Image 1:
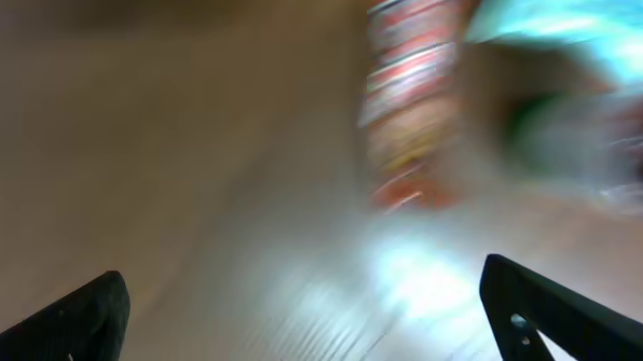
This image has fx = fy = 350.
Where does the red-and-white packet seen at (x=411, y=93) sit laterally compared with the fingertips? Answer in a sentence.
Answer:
I'd say 80 mm to the right.
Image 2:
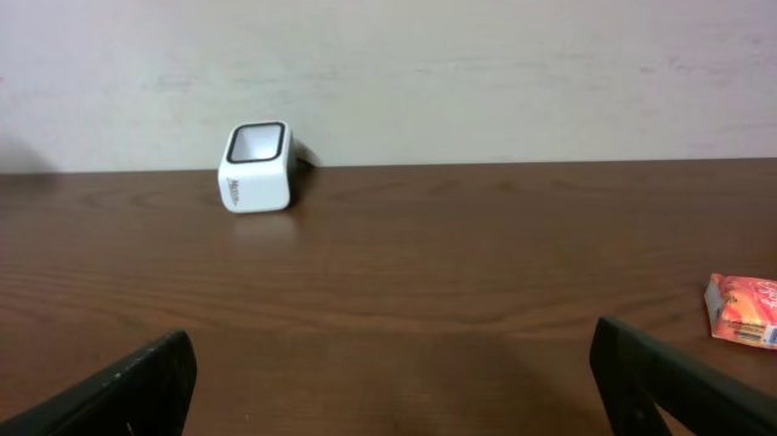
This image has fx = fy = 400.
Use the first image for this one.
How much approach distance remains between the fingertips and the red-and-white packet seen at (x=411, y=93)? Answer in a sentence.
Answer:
The red-and-white packet seen at (x=411, y=93) is 171 mm ahead.
